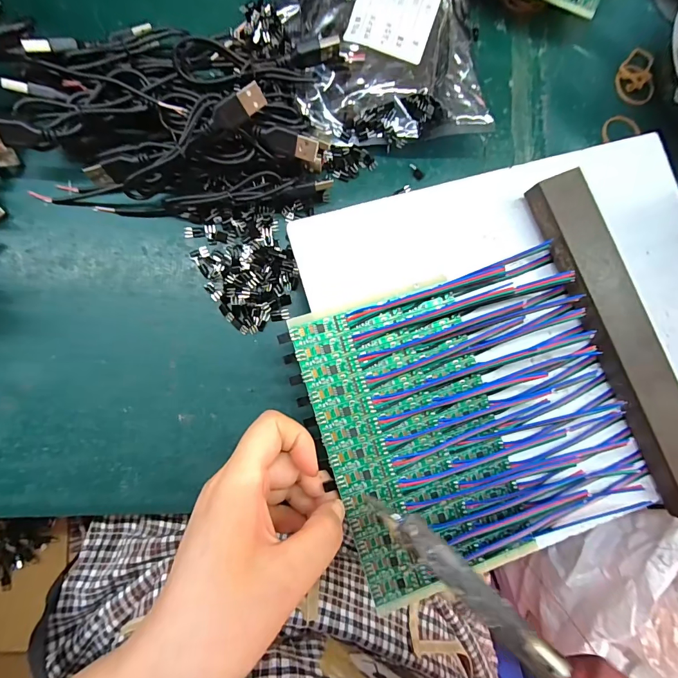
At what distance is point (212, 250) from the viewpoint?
0.242 metres

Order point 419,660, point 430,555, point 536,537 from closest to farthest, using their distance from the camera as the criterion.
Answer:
1. point 430,555
2. point 536,537
3. point 419,660

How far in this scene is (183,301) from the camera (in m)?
0.238

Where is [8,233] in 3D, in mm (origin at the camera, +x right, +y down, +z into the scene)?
(-202, -65, 231)

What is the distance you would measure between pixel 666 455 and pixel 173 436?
28.5 cm

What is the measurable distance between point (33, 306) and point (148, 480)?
0.412ft

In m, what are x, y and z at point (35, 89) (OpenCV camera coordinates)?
(-0.167, -0.137, 0.207)

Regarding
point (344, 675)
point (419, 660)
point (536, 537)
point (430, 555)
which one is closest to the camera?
point (430, 555)

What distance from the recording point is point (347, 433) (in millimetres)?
208

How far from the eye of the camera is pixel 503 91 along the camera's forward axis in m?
0.276

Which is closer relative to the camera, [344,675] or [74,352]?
[344,675]

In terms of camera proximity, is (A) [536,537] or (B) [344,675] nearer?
(B) [344,675]

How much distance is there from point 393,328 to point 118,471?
0.184 m

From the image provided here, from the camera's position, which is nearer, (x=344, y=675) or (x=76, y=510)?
(x=344, y=675)

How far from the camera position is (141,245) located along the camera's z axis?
9.40 inches

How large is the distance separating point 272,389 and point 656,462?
0.231m

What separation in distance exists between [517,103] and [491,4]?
0.250ft

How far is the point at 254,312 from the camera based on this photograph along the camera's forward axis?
0.240 metres

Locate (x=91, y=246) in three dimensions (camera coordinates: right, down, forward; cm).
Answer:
(-15.5, -5.8, 23.6)

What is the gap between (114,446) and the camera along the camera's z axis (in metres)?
0.226

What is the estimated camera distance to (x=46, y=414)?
0.223 m

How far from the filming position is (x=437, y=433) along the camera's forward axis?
214mm

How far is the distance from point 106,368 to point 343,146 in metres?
0.208
